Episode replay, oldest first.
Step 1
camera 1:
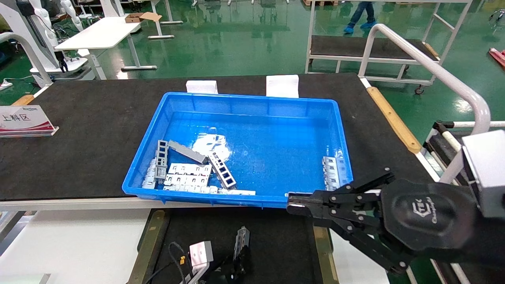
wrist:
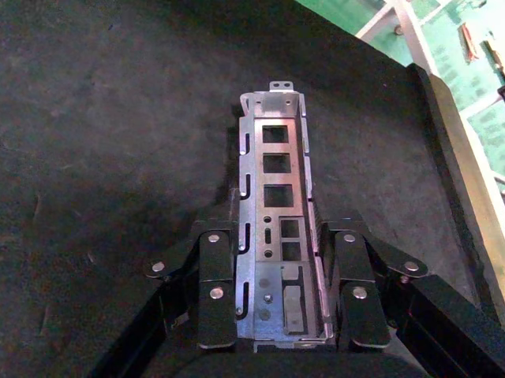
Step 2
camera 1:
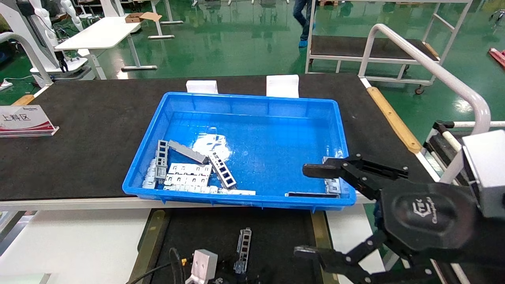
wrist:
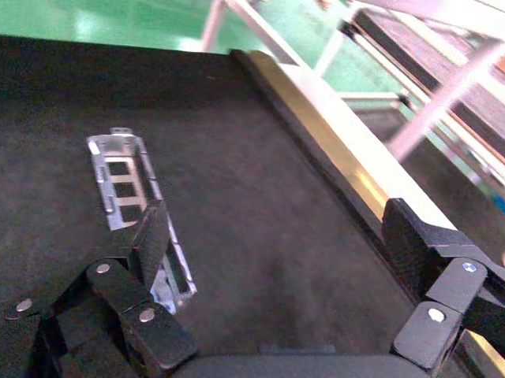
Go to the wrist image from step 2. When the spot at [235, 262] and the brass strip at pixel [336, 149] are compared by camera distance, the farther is the brass strip at pixel [336, 149].
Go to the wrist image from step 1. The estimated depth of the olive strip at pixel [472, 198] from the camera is 31.9 centimetres.
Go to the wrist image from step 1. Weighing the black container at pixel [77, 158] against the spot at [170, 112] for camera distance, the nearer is the black container at pixel [77, 158].
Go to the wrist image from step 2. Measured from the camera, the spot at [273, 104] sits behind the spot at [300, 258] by 12.5 centimetres.
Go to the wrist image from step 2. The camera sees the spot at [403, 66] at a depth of 105.9 centimetres.
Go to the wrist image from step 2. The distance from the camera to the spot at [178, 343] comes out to 7.8 centimetres.
